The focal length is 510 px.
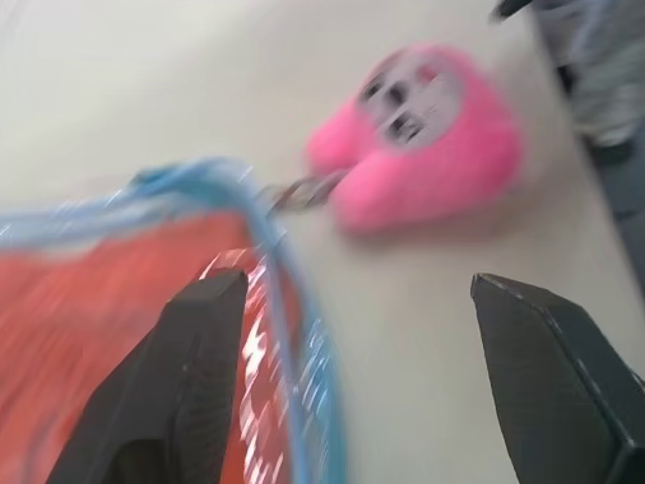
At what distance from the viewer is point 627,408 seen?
5.9 centimetres

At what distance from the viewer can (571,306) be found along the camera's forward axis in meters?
0.075

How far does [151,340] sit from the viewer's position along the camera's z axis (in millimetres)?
70

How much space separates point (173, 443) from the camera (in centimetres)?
5.9

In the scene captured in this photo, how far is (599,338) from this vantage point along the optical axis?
0.069 m

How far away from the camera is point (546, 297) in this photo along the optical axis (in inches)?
3.12

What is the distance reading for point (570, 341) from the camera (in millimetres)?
68

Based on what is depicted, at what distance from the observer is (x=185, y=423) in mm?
62

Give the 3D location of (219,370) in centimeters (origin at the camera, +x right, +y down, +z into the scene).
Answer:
(-1.6, 2.0, 7.7)

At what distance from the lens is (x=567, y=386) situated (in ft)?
0.214

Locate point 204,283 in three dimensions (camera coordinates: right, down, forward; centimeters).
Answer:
(-2.1, 0.8, 9.2)

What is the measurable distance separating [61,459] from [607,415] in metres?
0.065

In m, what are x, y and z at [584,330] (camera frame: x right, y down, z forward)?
(0.037, 0.013, 0.070)
